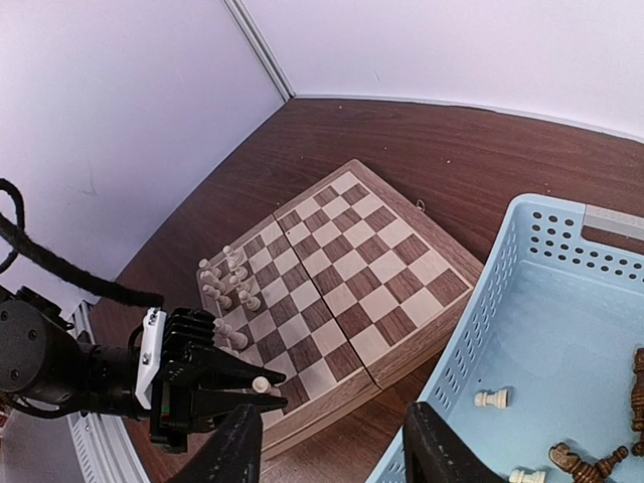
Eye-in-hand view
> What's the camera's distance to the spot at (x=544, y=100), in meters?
Roughly 0.411 meters.
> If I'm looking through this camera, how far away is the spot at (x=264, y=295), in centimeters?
Roughly 39.0 centimeters.
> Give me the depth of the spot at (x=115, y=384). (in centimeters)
Roughly 19.8 centimeters.
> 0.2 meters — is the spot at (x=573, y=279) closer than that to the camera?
Nope.
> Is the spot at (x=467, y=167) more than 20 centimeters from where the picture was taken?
Yep.
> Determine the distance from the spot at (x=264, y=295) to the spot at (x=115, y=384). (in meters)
Roughly 0.211 meters.
